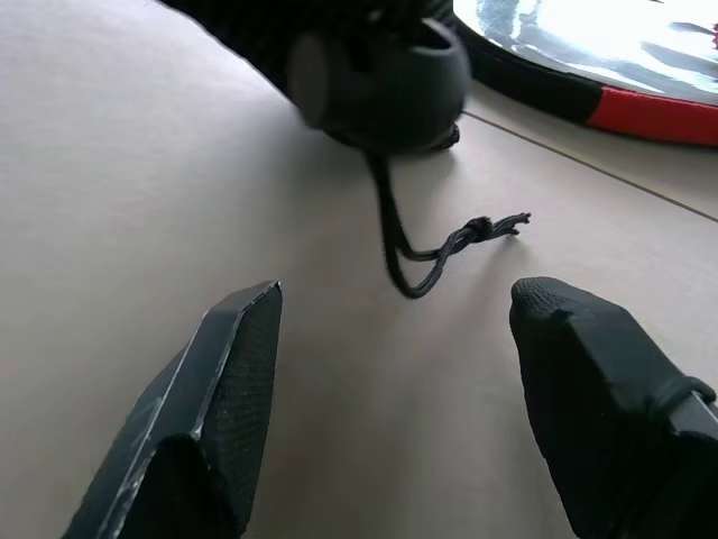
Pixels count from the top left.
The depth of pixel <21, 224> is 4.8 inches.
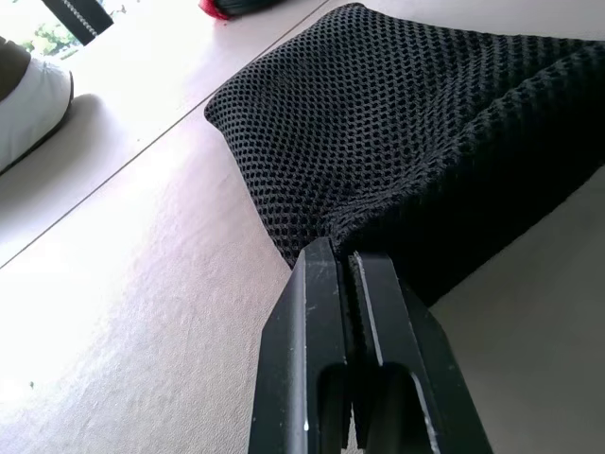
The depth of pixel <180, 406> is 4.4 inches.
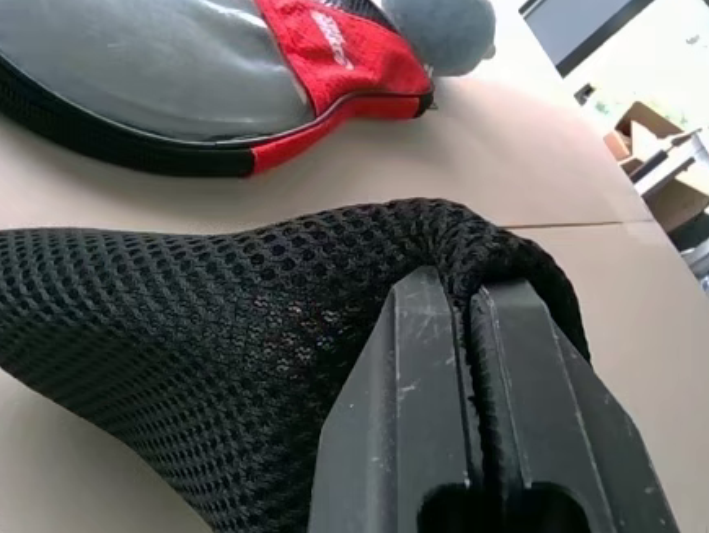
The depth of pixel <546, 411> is 2.4 inches.
